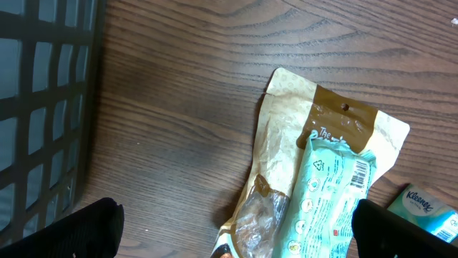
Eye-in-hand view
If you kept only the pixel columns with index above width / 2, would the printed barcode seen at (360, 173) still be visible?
yes
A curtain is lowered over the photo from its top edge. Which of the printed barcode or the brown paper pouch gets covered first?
the brown paper pouch
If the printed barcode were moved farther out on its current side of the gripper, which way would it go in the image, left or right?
right
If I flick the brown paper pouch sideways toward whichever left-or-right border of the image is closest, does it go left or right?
right
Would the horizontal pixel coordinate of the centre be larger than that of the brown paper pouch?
no
